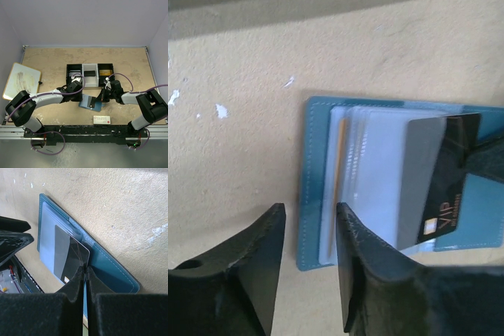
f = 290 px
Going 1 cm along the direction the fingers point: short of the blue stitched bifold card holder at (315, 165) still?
yes

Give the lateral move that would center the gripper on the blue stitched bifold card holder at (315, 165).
right 0.3 cm

